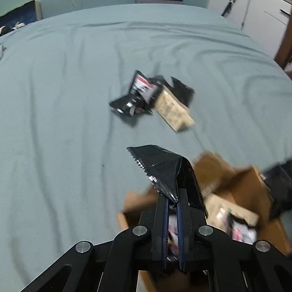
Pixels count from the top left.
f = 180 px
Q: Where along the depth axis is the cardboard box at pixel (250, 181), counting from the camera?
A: About 21.6 cm from the camera.
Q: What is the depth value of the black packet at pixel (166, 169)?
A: Maybe 11.8 cm.
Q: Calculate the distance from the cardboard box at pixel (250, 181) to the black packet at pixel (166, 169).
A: Straight line: 16.2 cm.
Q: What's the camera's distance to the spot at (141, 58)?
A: Looks like 43.3 cm.
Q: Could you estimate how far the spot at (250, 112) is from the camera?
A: It's roughly 35.3 cm from the lens.
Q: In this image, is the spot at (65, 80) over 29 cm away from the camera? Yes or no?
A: yes
